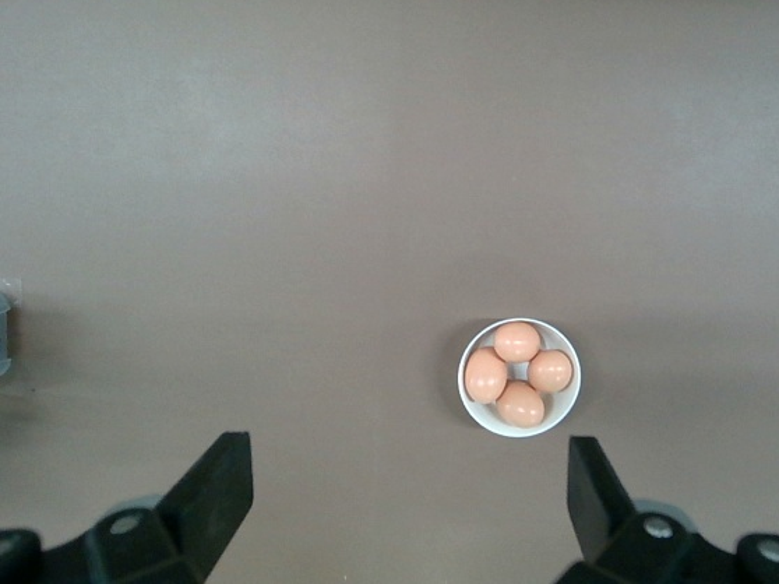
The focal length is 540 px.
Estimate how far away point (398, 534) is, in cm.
58.5
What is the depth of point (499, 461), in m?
0.58
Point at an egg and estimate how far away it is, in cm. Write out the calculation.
Position in the image: (520, 405)
Edges: (497, 403), (543, 403)
Size in the image = 543 − 497 = 46 px
Actual size ≈ 4.3 cm
Depth = focal length × actual size / size in the image = 540 × 4.3 / 46 = 50.5 cm
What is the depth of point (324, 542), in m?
0.59
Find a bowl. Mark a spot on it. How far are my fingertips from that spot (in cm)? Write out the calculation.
Where the fingertips would meet: pixel (414, 447), depth ≈ 16.4 cm
Bowl: pixel (560, 403), depth ≈ 53.0 cm
Ahead = object depth − fingertip depth = 53.0 − 16.4 = 36.6 cm
Right of the fingertips ≈ 11.9 cm
Down from the fingertips ≈ 9.0 cm
Total distance = √(ahead² + right² + down²) = √(36.6² + 11.9² + 9.0²) = 39.5 cm
